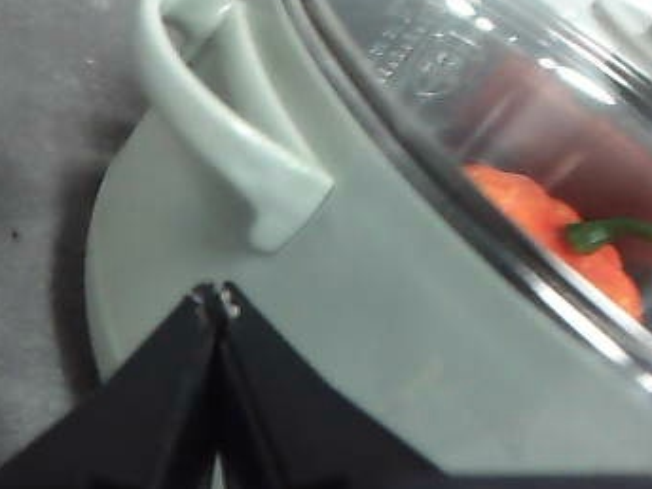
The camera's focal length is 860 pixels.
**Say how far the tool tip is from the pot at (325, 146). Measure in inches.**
2.8 in

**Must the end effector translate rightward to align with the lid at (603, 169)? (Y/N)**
Y

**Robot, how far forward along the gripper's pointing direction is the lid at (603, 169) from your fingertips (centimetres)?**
18.6 cm

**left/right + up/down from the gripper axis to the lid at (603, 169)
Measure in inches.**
right by 5.8 in; down by 2.1 in

